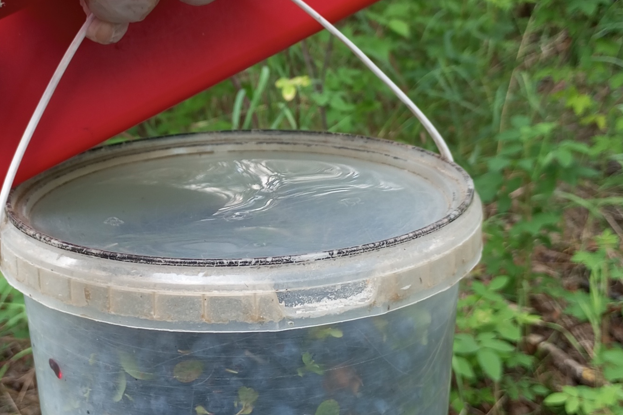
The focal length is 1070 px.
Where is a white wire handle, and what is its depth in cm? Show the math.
Pixel: (75, 50)
Edges: (22, 134), (373, 61)
Apparent span = sqrt((373 - 22)^2 + (134 - 61)^2) = 359 px
Actual span ≈ 14.6 cm
Distance = focal length * actual span / apparent span = 1070 * 14.6 / 359 = 43.5 cm
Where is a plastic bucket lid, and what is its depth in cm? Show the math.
Pixel: (240, 231)
Edges: (4, 239), (481, 220)
Apparent span = sqrt((481 - 4)^2 + (239 - 220)^2) = 477 px
Actual span ≈ 19.9 cm
Distance = focal length * actual span / apparent span = 1070 * 19.9 / 477 = 44.6 cm
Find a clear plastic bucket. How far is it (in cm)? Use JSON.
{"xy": [246, 346], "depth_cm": 39.3}
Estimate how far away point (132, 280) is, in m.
0.382
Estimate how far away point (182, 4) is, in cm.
49.2
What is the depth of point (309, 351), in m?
0.395
